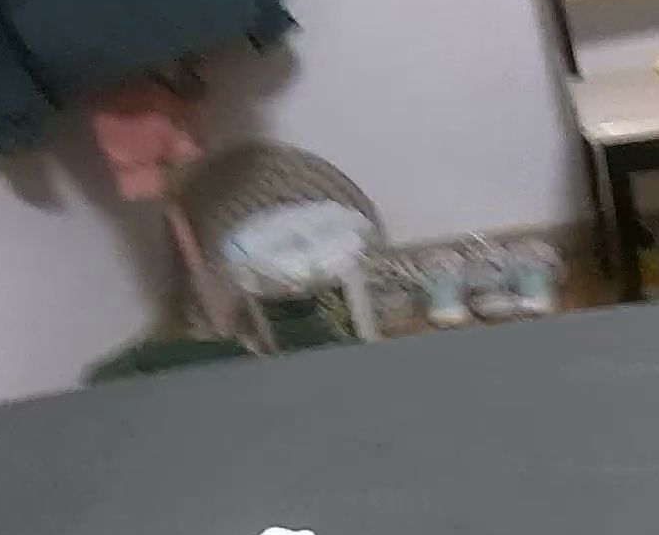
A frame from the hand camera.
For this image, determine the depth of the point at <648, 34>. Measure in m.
1.261m.

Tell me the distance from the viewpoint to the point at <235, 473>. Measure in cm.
38.0cm.

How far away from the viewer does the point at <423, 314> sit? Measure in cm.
147.4cm.

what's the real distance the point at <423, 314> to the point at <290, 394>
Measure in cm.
106.3cm.

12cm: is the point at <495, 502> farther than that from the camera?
Yes.

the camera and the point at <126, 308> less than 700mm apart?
No.

